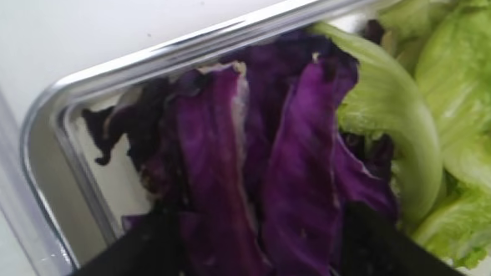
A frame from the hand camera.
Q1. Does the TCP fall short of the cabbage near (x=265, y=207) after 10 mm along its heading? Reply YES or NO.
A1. YES

